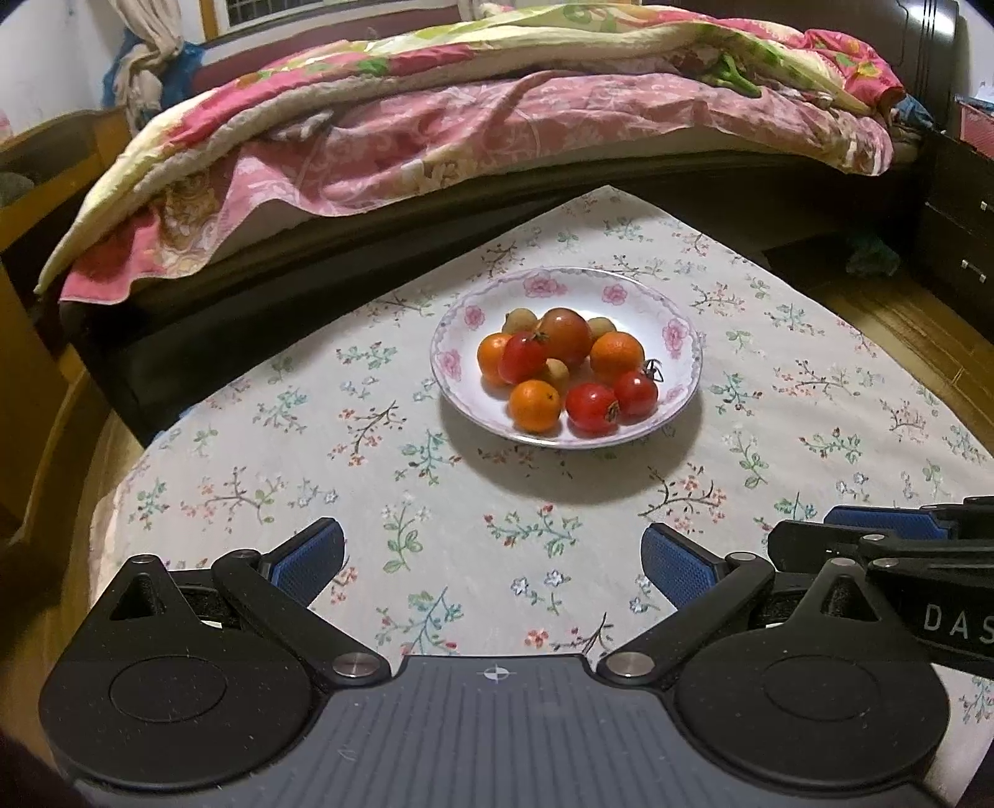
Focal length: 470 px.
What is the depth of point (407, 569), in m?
0.244
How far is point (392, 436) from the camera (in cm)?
30.8
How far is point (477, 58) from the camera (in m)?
0.375
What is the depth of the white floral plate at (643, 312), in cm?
31.4
